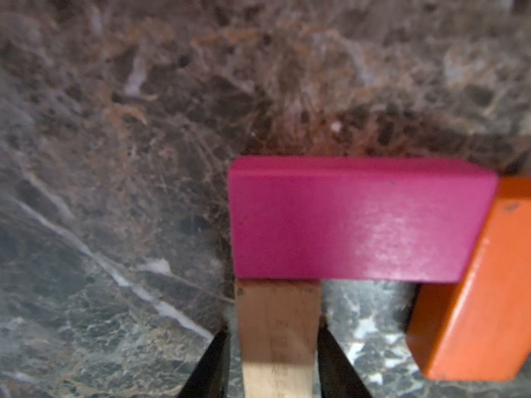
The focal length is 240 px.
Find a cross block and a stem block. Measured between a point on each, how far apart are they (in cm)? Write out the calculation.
Cross block: pixel (354, 218), depth ≈ 5.8 cm
Stem block: pixel (277, 352), depth ≈ 7.8 cm
Difference in the image plane ≈ 4.5 cm
Depth difference = 7.8 − 5.8 = 2.0 cm
Straight-line distance = √(difference in the image plane² + depth difference²) = √(4.5² + 2.0²) = 4.9 cm
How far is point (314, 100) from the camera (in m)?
0.06
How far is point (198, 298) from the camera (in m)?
0.09
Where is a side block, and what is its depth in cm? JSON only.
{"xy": [512, 281], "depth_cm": 6.3}
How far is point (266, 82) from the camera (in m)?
0.06
